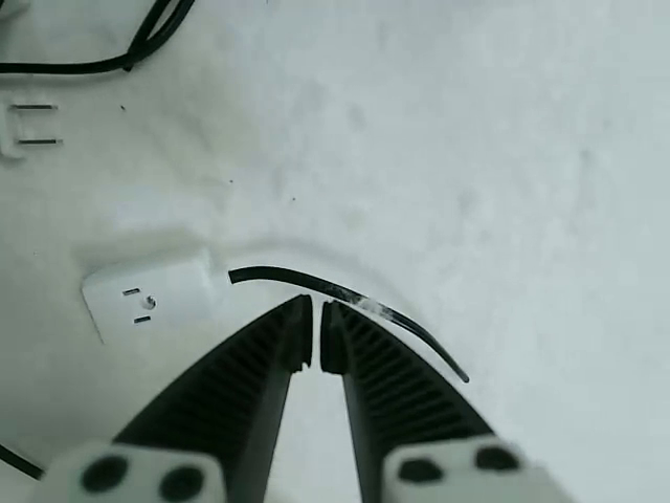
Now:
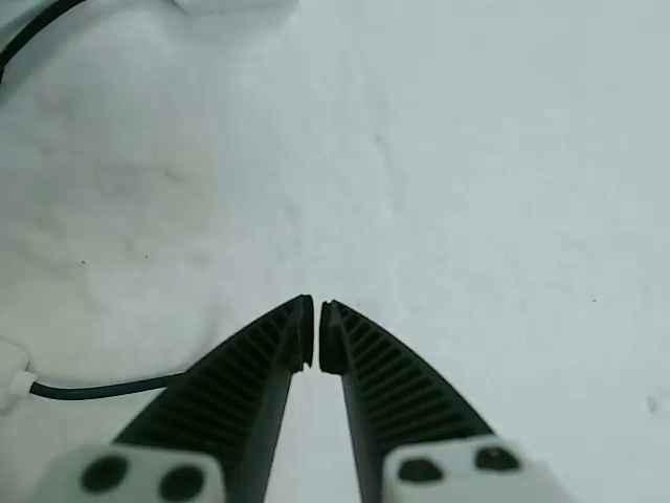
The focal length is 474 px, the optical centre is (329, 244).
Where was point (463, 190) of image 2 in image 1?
[642, 234]
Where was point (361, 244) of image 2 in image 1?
[519, 256]
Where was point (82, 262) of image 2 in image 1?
[223, 181]
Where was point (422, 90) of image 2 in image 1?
[651, 120]
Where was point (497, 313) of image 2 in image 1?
[616, 362]
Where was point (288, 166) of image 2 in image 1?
[482, 151]
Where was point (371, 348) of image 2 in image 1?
on the gripper
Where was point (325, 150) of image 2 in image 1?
[527, 148]
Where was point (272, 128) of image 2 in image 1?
[484, 106]
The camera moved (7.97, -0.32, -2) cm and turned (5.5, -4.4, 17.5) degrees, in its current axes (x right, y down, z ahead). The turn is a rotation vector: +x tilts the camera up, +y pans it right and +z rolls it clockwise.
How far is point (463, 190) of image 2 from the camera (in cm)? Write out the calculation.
In image 1: (642, 234)
Lens distortion: small
With the camera's turn undone = (642, 234) rotated by (-5.5, 4.4, -17.5) degrees = (682, 176)
Parallax in x = 682 − 463 = 219 px
Pixels from centre = 682 − 329 = 353 px
Depth = (focal length × move right − pixels from centre × move ahead) / parallax = (474 × 7.97 − 353 × (-2)) / 219 = (3777.78 − (-706)) / 219 = 4483.78 / 219 = 20.5 cm
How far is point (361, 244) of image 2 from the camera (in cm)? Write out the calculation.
In image 1: (519, 256)
Lens distortion: small
With the camera's turn undone = (519, 256) rotated by (-5.5, 4.4, -17.5) degrees = (564, 237)
Parallax in x = 564 − 361 = 203 px
Pixels from centre = 564 − 329 = 235 px
Depth = (focal length × move right − pixels from centre × move ahead) / parallax = (474 × 7.97 − 235 × (-2)) / 203 = (3777.78 − (-470)) / 203 = 4247.78 / 203 = 20.9 cm
